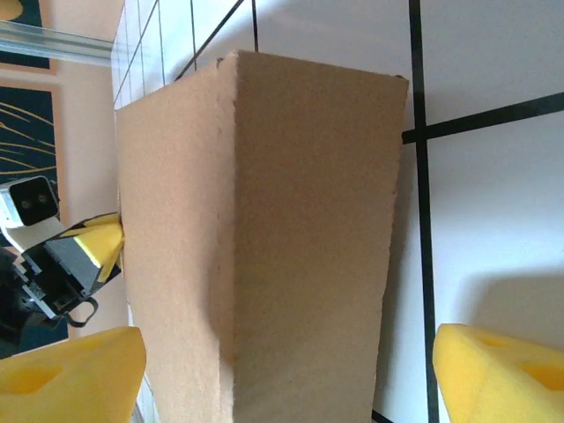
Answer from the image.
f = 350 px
1. what in-plane offset gets the end effector aligned with the cardboard near (259, 162) in the wrist cam view
Left 0.007 m, then up 0.048 m
2. So how far away from us is the cardboard near (259, 162) in this picture?
Roughly 0.077 m
